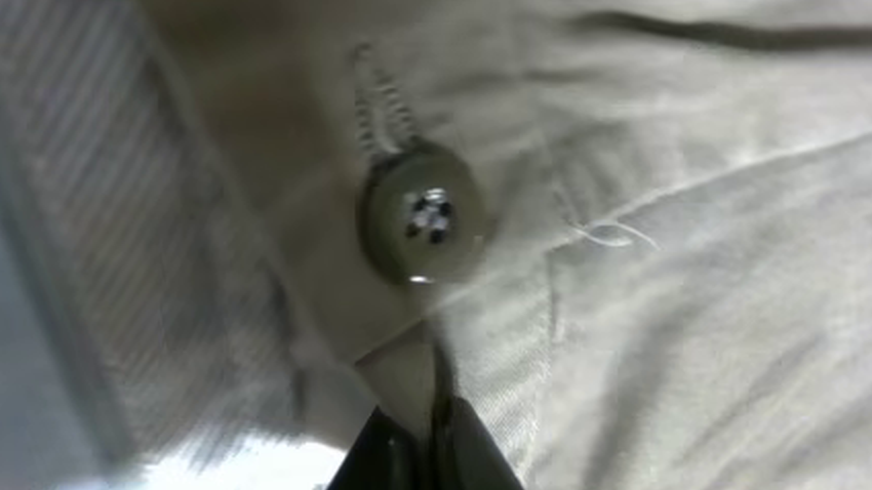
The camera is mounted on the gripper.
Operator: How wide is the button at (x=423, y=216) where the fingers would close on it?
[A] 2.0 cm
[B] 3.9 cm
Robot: A
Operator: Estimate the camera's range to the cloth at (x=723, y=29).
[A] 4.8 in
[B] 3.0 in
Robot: A
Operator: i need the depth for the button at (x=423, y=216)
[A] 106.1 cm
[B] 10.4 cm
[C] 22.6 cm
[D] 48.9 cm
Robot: B
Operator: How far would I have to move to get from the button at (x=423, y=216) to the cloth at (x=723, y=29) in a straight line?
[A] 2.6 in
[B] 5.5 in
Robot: A
